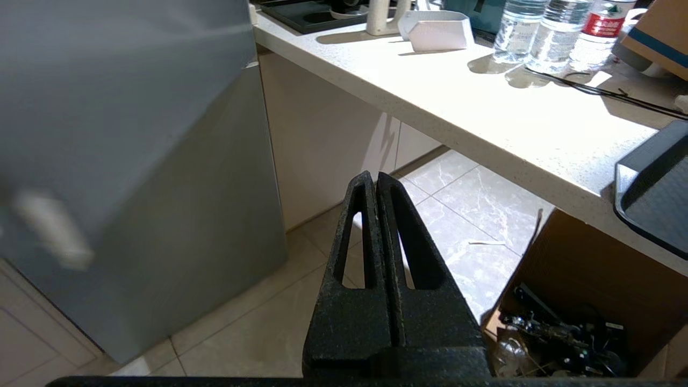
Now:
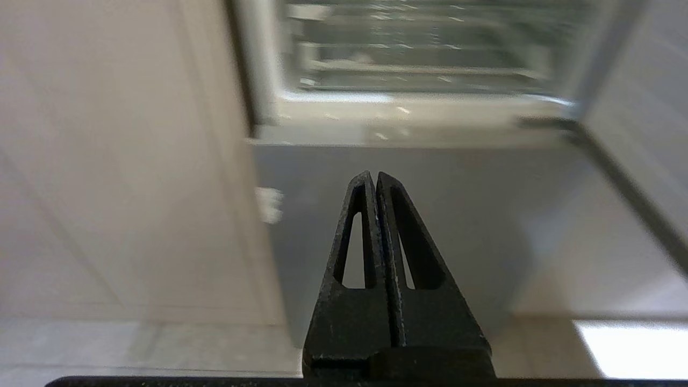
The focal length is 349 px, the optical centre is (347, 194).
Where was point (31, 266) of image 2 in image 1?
out of view
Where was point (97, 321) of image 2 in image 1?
out of view
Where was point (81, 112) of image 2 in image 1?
out of view
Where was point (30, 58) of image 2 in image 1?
out of view
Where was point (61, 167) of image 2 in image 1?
out of view
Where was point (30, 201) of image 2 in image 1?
out of view
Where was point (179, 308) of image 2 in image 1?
[48, 361]
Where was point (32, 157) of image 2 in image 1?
out of view
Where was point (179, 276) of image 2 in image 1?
[35, 323]
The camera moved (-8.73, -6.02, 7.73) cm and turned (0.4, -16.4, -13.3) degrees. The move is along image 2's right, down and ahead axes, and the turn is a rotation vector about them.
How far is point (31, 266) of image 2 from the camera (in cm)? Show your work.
Same point in image 1: out of view, so can't triangulate
Depth ≈ 99.7 cm
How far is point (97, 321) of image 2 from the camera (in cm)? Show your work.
Same point in image 1: out of view, so can't triangulate
Depth ≈ 119.2 cm
